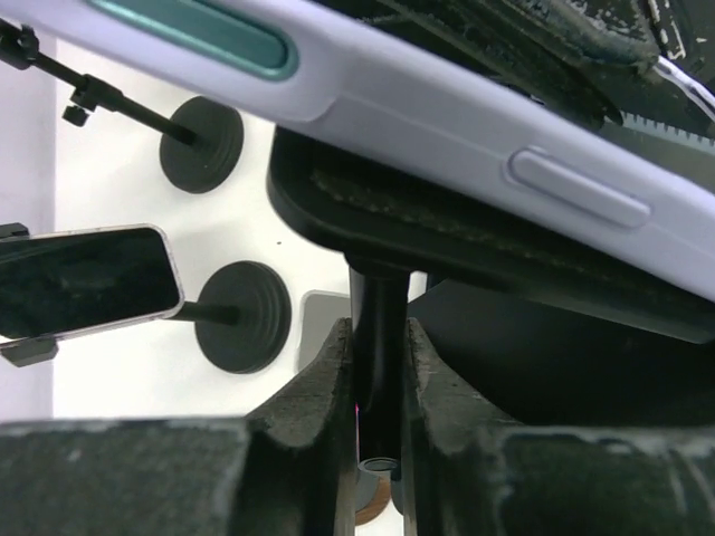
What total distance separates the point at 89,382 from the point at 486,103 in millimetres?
642

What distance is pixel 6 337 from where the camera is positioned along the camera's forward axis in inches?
12.10

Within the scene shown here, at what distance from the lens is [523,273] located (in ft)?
0.26

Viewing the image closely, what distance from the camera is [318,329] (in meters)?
0.34

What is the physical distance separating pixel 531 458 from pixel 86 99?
0.49 meters

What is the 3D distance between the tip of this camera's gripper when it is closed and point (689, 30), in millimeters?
365

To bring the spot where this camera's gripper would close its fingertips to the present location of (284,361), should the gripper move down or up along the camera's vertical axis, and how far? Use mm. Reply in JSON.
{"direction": "down", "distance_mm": 70}

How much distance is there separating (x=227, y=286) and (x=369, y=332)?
413mm

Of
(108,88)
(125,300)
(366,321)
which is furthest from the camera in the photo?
(108,88)

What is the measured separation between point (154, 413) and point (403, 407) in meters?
0.50

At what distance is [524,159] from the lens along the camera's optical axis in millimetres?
66

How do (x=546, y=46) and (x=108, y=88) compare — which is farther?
(x=108, y=88)

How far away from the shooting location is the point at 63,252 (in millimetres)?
341

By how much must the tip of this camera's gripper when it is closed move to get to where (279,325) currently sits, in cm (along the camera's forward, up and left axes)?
(31.3, -3.5, 8.0)

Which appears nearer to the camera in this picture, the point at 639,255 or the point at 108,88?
the point at 639,255

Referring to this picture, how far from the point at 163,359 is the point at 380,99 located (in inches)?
21.07

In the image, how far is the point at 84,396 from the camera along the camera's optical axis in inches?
23.17

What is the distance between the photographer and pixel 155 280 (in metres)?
0.36

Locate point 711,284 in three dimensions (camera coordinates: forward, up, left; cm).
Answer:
(8.1, -0.3, -6.3)

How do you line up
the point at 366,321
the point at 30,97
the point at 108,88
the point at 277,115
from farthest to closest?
the point at 30,97, the point at 108,88, the point at 366,321, the point at 277,115

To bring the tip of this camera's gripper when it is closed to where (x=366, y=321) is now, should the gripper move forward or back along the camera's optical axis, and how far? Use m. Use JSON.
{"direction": "back", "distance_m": 0.048}

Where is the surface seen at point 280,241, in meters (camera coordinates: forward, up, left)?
(0.489, 0.026, 0.075)

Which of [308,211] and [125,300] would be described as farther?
[125,300]

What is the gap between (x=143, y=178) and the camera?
1.963ft

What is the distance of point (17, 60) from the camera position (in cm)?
36.8

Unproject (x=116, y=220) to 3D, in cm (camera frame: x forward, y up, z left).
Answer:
(61.0, 5.8, 29.4)

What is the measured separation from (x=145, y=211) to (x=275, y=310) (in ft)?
0.78
